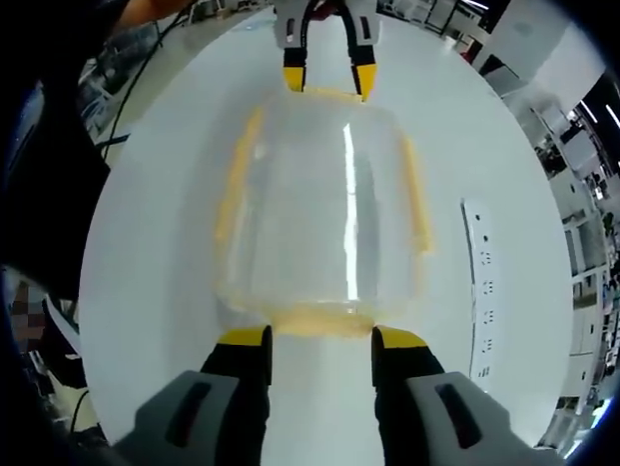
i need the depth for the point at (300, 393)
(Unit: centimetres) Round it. 16
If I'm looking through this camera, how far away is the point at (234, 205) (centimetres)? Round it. 22
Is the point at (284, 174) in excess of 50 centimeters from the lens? no
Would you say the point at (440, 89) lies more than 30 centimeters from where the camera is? yes
